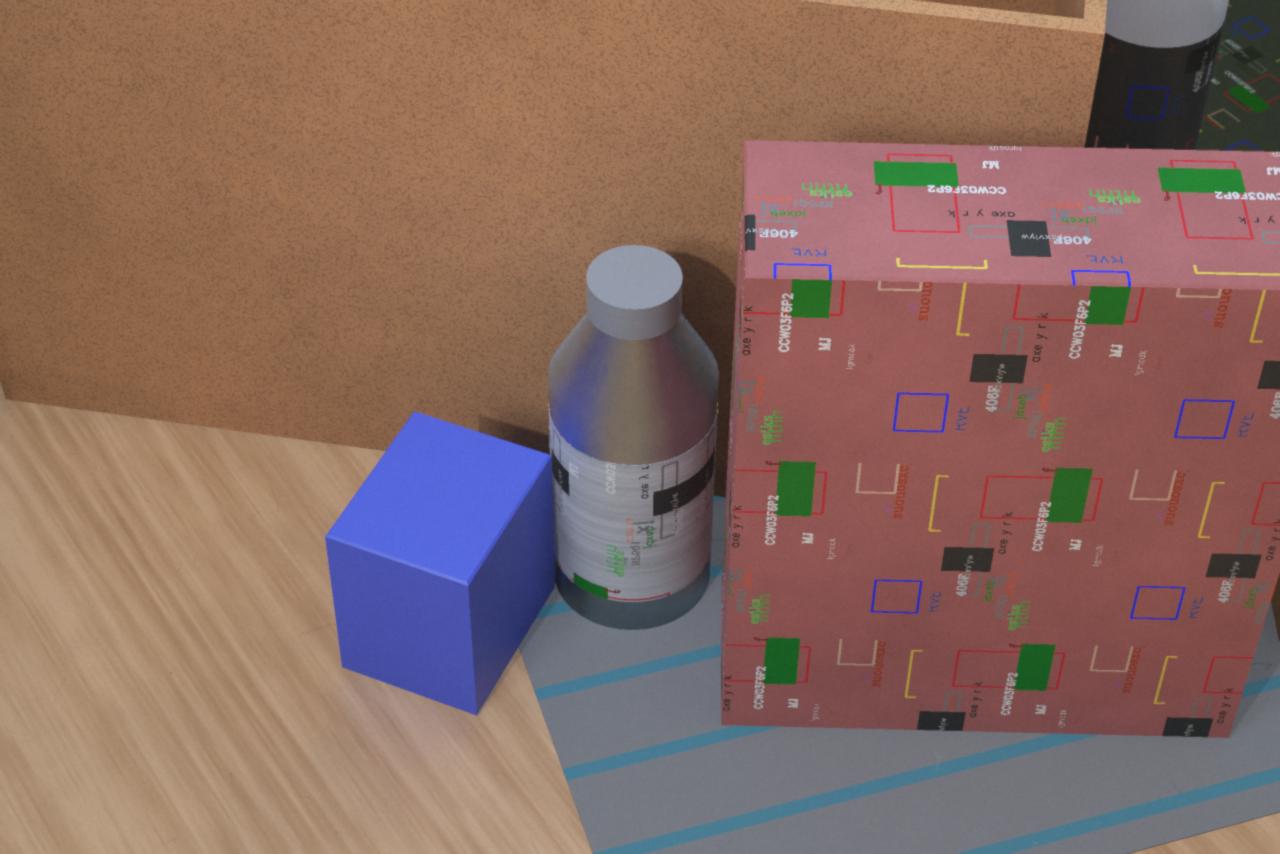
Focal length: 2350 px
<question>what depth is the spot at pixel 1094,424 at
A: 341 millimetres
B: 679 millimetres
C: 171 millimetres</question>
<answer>B</answer>
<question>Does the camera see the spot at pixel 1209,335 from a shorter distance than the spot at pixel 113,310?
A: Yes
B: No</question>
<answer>A</answer>
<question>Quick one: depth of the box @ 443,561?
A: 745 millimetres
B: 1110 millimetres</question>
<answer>A</answer>
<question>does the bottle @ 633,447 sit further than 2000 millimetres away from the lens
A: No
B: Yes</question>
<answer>A</answer>
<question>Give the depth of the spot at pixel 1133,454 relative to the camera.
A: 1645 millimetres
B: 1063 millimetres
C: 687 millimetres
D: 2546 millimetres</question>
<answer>C</answer>
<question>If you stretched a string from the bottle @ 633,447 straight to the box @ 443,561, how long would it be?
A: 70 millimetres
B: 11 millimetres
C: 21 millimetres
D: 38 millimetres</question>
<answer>A</answer>
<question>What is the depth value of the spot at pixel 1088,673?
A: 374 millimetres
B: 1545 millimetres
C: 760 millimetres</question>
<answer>C</answer>
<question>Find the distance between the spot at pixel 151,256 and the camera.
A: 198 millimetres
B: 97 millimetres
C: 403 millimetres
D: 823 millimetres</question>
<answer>D</answer>
